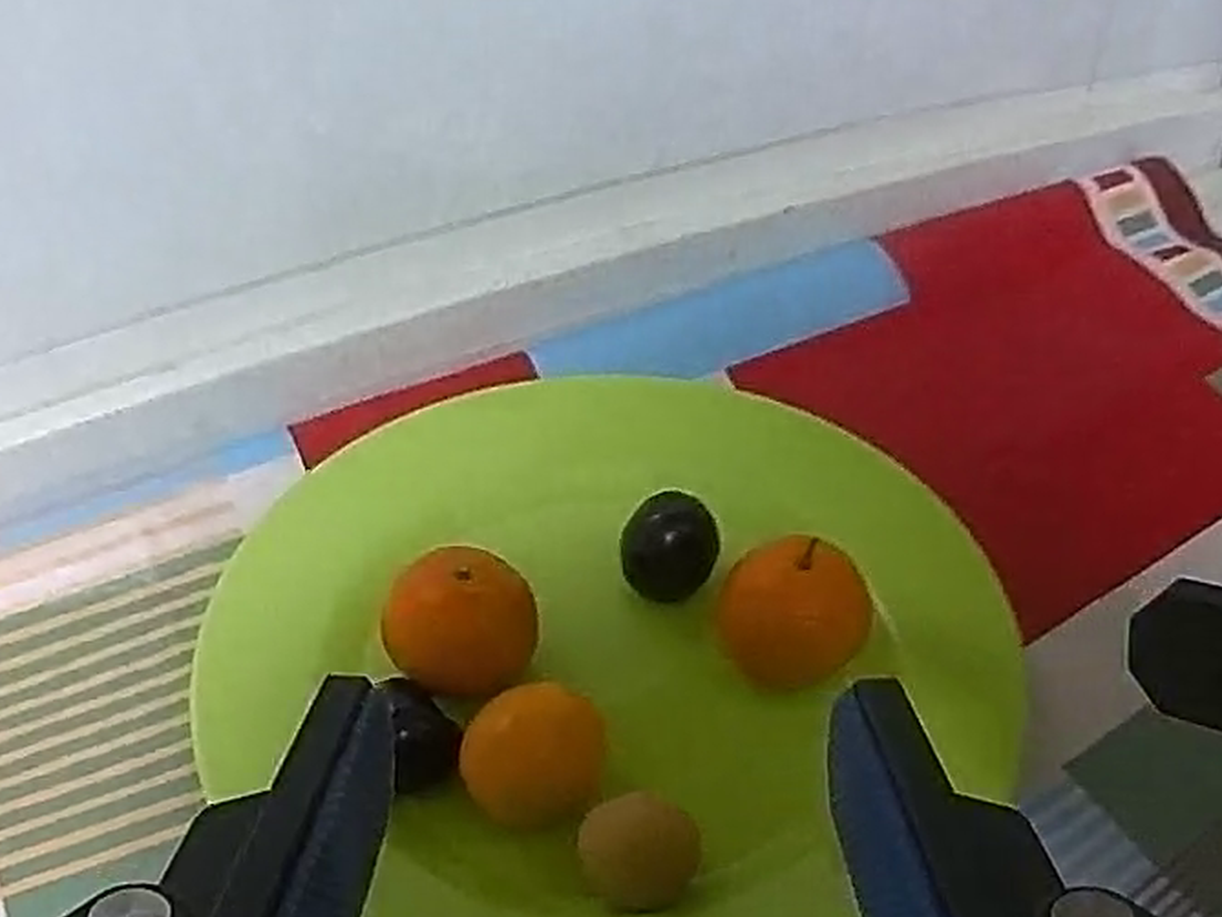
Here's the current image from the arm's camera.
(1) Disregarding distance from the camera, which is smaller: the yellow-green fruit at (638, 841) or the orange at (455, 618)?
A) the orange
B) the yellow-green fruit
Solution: B) the yellow-green fruit
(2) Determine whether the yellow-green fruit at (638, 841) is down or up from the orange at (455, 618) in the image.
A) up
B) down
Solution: B) down
